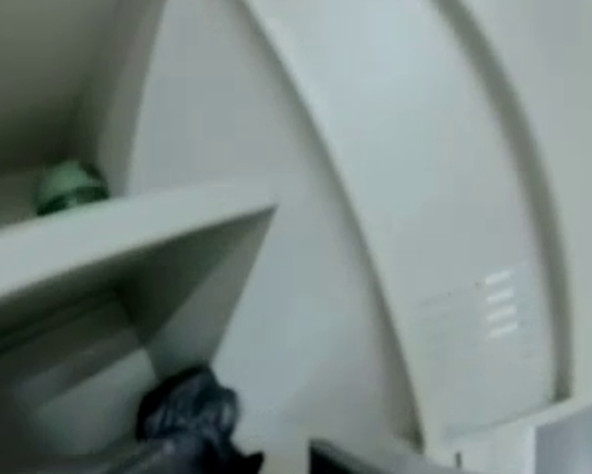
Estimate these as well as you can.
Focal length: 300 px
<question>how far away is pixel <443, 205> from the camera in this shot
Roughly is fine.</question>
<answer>16 cm</answer>
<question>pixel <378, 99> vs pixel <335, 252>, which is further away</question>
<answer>pixel <335, 252></answer>
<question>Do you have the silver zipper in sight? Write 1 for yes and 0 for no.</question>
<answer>0</answer>
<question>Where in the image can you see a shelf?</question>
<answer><0, 288></answer>
